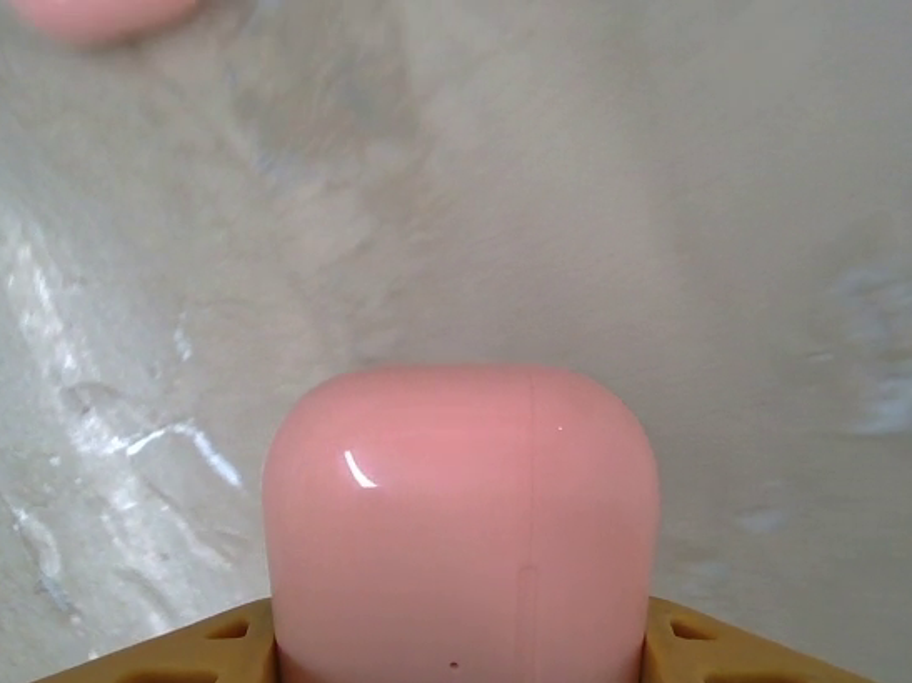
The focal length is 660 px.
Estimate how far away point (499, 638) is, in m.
0.068
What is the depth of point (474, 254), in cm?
15.5
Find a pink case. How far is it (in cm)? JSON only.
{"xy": [464, 512], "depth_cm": 6.6}
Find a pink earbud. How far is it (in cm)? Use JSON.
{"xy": [100, 29], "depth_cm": 13.9}
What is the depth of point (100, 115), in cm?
14.6
